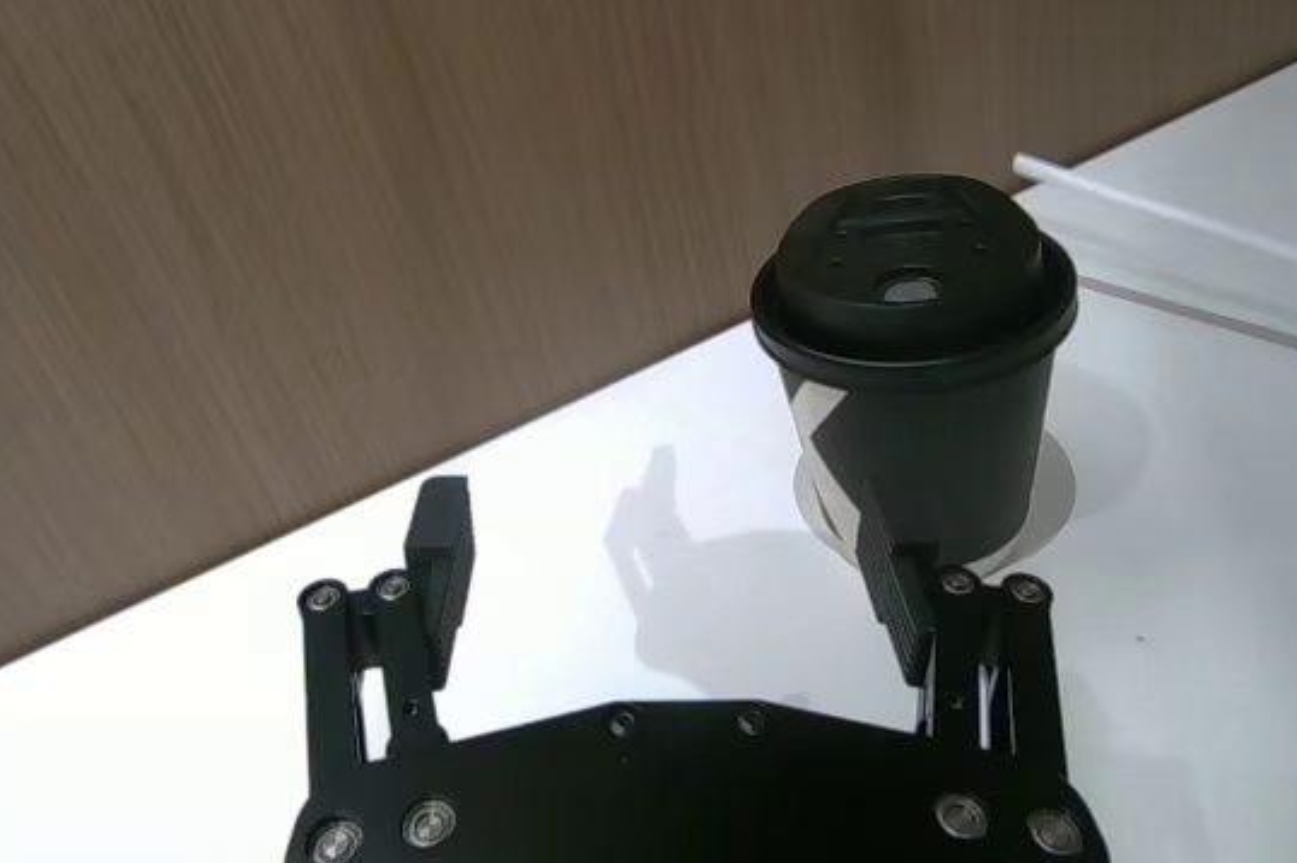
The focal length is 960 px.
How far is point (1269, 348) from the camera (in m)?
0.356
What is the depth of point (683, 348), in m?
0.439
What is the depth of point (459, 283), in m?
0.373
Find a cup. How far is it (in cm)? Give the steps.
Pixel: (914, 304)
Edge pixels: (756, 323), (1046, 395)
Apparent size = sqrt((1046 - 756)**2 + (395 - 323)**2) = 299 px
True size ~ 7.8 cm
Distance = focal length * true size / apparent size = 960 * 7.8 / 299 = 25.0 cm
